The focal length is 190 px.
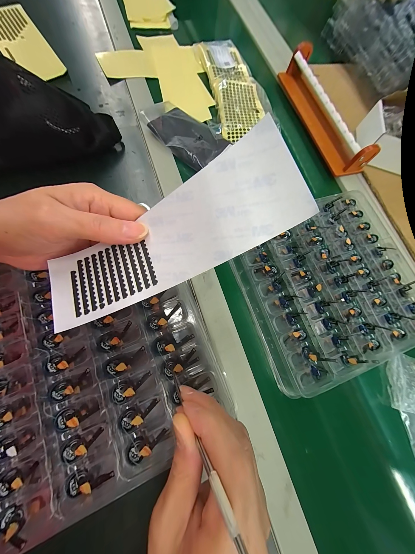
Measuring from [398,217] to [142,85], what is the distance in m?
0.59

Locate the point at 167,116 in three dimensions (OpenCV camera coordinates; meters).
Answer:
(-0.073, -0.294, 0.342)

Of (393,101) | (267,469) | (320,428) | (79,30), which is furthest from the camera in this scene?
(320,428)

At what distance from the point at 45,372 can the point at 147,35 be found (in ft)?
2.30

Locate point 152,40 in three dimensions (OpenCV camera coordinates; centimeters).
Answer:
(-12.9, -55.5, 44.0)

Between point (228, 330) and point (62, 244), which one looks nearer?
point (62, 244)

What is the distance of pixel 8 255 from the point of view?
0.464 ft

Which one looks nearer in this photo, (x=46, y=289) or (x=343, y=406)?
(x=46, y=289)

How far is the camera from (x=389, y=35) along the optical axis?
15.87 inches

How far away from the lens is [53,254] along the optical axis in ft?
0.49

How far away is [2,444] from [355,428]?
0.77m

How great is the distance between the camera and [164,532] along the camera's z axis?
0.10 m

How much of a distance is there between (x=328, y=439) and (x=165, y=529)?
26.41 inches

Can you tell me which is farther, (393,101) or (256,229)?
(393,101)

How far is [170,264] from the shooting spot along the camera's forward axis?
0.445 feet

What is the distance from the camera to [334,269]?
0.29 metres

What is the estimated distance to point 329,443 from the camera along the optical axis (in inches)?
21.20

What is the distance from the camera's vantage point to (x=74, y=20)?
40.8cm

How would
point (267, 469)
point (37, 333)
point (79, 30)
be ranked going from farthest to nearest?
point (79, 30) → point (267, 469) → point (37, 333)

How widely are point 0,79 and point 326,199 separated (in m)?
0.49

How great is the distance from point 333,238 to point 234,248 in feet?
0.88

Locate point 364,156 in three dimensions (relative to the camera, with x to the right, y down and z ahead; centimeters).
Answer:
(28.2, -21.6, 33.7)

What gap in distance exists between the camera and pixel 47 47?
14.42 inches
